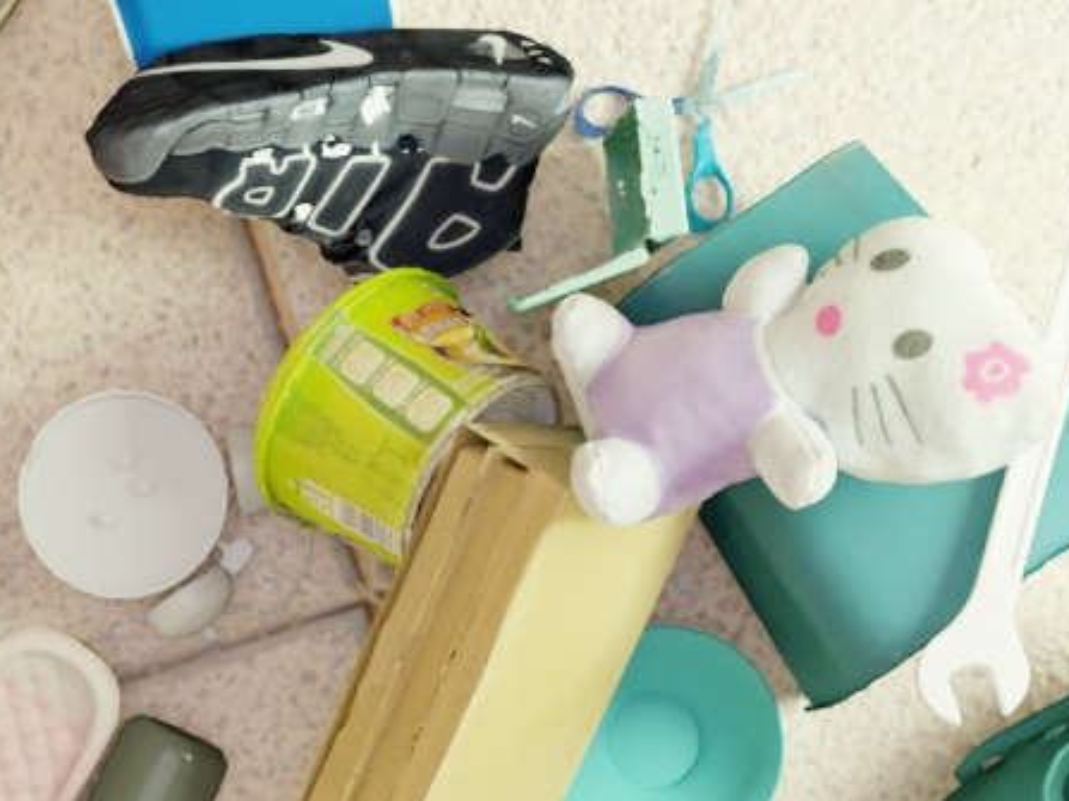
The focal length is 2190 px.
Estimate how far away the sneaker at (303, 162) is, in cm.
111.4
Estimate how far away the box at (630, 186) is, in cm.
108.3
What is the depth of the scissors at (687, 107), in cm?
118.1
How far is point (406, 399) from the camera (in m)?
1.037
